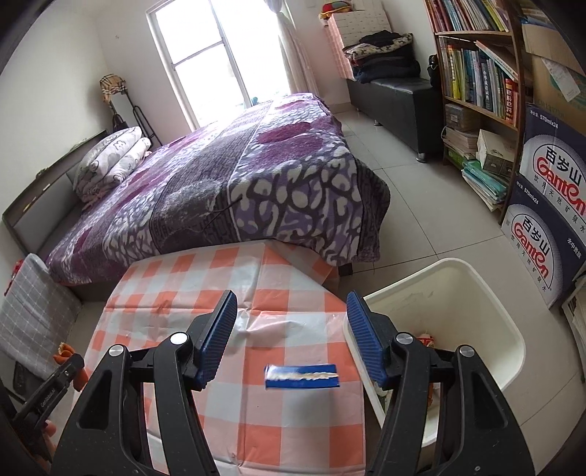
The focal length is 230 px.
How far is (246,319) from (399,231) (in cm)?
60.6

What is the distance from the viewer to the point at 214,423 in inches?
8.30

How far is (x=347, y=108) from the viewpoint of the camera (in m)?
2.03

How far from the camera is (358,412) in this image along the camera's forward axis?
19.2 centimetres

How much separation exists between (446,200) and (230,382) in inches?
36.38

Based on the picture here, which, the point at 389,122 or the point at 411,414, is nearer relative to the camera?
the point at 411,414

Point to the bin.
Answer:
[505, 330]

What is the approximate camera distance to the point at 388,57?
1078 mm

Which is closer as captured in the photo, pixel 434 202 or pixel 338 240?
pixel 338 240

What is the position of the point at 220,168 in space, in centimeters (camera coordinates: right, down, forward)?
(-20.4, -19.8, 58.7)

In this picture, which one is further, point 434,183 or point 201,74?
point 201,74

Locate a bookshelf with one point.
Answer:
[476, 73]

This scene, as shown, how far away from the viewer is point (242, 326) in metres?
0.31

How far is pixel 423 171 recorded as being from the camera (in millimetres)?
925

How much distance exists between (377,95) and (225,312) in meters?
1.56

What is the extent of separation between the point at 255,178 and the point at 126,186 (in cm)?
109.5

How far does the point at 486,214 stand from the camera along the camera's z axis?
62.9 centimetres

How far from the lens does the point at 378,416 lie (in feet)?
0.58

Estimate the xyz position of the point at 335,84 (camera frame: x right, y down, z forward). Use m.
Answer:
(0.429, -1.578, 1.886)
